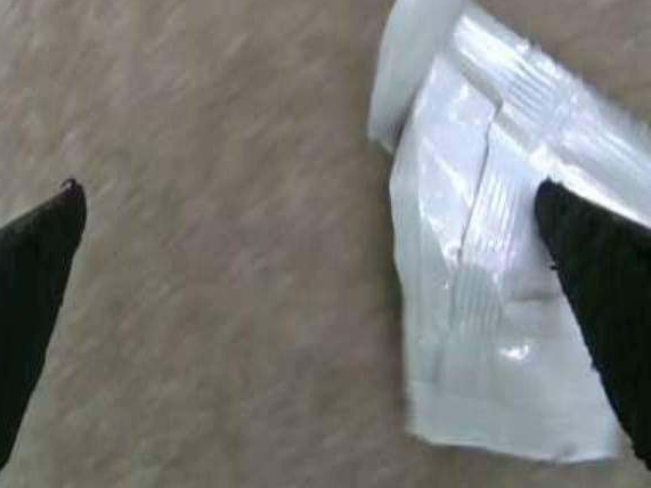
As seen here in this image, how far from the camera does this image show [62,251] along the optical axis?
0.342 ft

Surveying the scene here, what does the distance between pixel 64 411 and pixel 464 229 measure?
0.404 feet

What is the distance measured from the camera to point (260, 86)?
5.81 inches

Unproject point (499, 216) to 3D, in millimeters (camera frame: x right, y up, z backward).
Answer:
(42, 5, -139)

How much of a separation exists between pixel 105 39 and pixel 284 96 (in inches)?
2.16

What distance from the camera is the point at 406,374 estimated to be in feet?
0.488

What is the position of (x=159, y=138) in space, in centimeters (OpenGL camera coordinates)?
(-4.8, 2.3, -15.2)

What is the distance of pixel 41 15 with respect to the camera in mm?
154

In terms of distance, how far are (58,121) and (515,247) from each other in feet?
0.426

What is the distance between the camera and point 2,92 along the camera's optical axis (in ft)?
0.516

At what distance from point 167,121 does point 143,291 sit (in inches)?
1.49

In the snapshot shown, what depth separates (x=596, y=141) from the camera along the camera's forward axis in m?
0.138

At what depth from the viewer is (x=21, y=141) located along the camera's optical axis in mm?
158

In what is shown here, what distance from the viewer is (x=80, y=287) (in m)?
0.159

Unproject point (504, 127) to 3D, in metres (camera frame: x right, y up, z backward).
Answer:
(0.043, 0.022, -0.138)

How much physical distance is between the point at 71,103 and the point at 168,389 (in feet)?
0.228

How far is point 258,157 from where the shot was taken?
0.489 feet

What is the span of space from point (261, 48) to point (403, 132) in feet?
0.136
